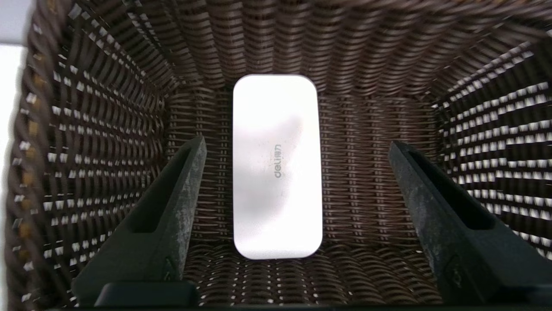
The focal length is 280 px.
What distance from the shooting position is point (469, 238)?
73 millimetres

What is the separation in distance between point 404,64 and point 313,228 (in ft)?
0.447

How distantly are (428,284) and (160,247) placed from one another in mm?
179

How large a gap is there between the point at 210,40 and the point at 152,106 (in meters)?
0.072

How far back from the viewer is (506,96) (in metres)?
0.182

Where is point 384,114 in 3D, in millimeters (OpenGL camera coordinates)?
(93, 36, -238)

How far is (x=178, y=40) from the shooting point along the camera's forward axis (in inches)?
7.22

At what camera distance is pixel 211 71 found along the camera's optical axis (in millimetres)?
216

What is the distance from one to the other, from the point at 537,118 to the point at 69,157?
26.8 cm

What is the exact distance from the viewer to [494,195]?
19.0cm

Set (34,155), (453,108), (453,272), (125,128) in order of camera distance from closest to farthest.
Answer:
(453,272)
(34,155)
(125,128)
(453,108)

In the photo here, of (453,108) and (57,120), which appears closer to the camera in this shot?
(57,120)

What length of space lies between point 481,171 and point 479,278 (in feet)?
0.540

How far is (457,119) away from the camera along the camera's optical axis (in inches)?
8.56

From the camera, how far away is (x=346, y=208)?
22.7 cm

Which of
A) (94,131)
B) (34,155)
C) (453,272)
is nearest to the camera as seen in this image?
(453,272)

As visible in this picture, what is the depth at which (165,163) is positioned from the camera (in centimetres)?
22.6

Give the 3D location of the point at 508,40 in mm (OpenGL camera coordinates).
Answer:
(143, 71, -169)

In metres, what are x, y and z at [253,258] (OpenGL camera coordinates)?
(-0.015, -0.068, -0.188)

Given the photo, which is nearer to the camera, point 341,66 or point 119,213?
point 119,213

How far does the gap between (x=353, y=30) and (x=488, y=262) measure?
145 millimetres

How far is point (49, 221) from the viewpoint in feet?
0.438

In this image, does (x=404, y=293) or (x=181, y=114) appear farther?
(x=181, y=114)
